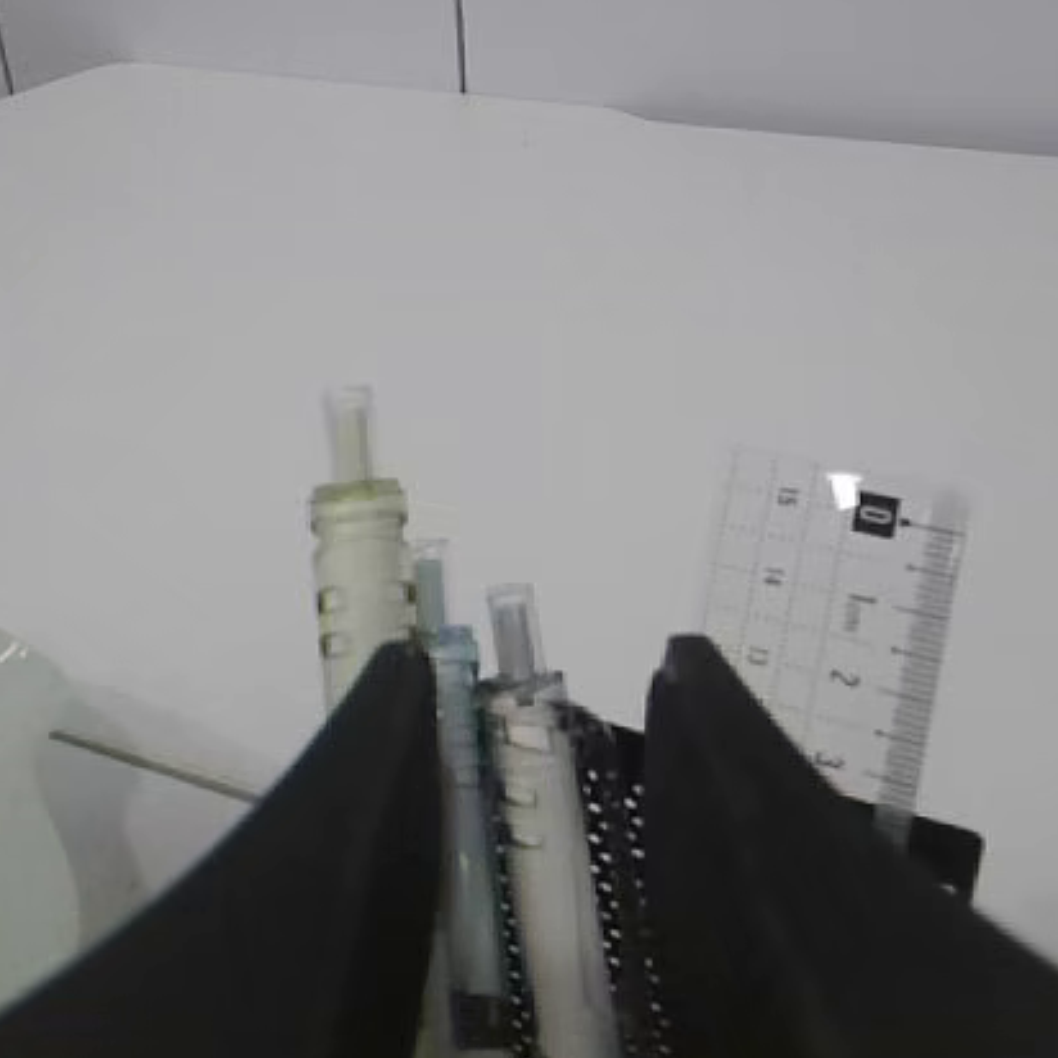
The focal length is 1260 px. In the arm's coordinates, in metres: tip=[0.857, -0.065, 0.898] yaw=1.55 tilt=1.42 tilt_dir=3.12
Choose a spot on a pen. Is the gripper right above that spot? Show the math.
Pen: at (550, 835)
Where the gripper would land: (542, 999)
Gap right in the picture ≈ 0.002 m
Gap up in the picture ≈ 0.012 m
Picture right, in the arm's axes = (cos(yaw), sin(yaw)) = (cos(1.55), sin(1.55)) = (0.021, 1.000)
Picture up, in the arm's axes = (-sin(yaw), cos(yaw)) = (-1.000, 0.021)
Move = gap right · picture right + gap up · picture up = 0.002 · (0.021, 1.000) + 0.012 · (-1.000, 0.021) = (-0.012, 0.002) m
New position = tip + move = (0.857, -0.065) + (-0.012, 0.002) = (0.845, -0.063) m
Distance to move = √((-0.012)² + 0.002²) = 0.012 m
Lined up (within 0.02 m)? 0.012 < 0.02, so yes
